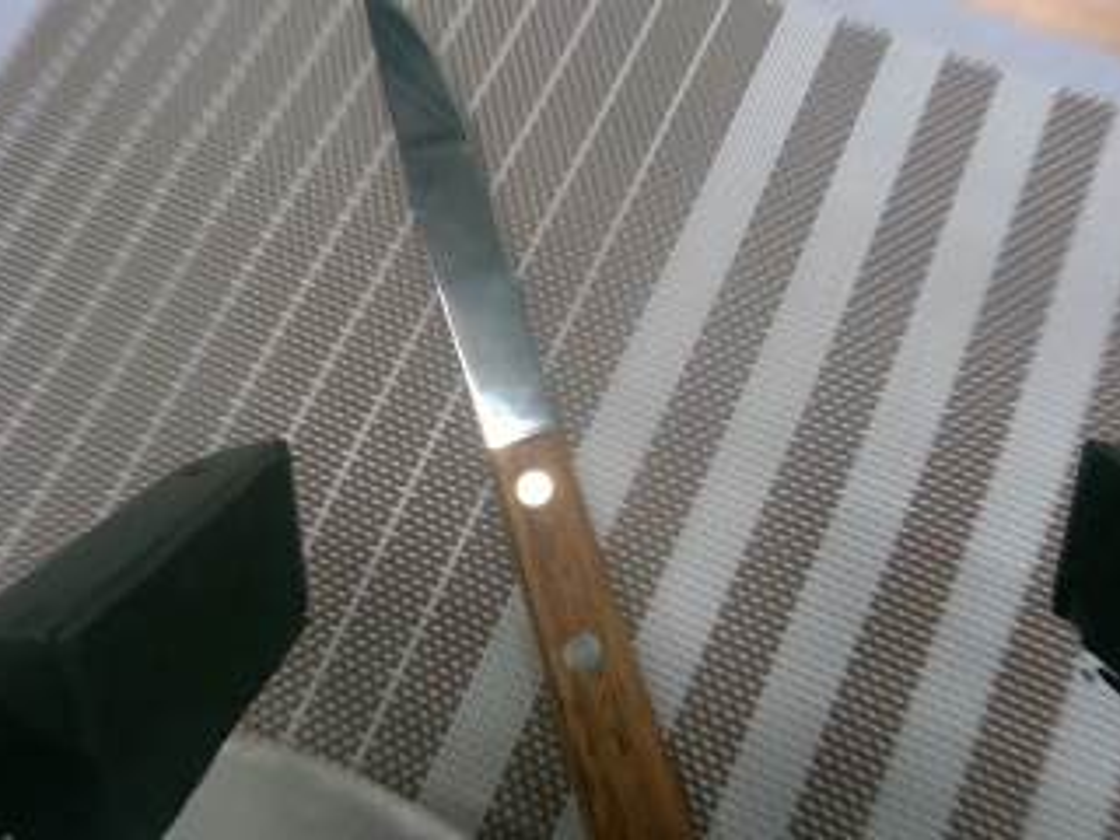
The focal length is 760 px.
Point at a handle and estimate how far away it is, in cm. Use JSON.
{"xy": [631, 799], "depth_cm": 11.8}
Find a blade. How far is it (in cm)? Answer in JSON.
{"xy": [442, 166], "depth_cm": 15.1}
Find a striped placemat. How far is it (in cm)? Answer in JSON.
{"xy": [894, 264], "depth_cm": 14.2}
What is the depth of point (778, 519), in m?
0.132
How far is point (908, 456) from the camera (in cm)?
13.4
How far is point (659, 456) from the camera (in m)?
0.136
